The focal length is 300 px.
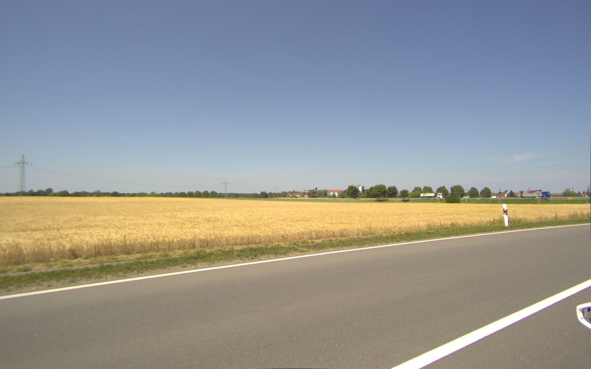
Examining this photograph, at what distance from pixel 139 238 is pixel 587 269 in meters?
13.3

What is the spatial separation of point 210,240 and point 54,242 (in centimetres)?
553

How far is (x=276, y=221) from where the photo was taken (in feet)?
56.6

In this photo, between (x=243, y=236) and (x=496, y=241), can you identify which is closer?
(x=496, y=241)

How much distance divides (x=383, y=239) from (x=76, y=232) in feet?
39.0

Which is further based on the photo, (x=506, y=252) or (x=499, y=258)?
(x=506, y=252)

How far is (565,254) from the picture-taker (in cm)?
690

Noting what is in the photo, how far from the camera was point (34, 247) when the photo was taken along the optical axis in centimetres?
1022

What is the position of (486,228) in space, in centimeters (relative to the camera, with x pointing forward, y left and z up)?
(1125, -700, -150)

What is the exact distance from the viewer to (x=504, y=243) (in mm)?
8305

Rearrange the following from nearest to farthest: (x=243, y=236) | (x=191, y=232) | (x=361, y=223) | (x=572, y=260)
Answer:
(x=572, y=260), (x=191, y=232), (x=243, y=236), (x=361, y=223)

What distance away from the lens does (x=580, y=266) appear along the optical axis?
231 inches

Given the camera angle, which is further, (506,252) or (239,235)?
(239,235)

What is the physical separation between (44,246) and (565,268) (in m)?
14.4

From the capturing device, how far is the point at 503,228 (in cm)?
1154

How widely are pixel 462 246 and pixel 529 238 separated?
310cm

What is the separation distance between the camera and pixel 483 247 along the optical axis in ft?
24.9

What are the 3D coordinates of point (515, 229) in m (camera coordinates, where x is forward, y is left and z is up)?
(11.27, -8.09, -1.52)

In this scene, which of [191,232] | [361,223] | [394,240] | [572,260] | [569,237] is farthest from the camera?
[361,223]

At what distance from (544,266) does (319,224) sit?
38.8 ft

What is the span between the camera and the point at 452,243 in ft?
27.0

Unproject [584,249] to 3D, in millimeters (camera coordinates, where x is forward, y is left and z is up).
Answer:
(7624, -7204, -1509)

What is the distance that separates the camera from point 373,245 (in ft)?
25.5
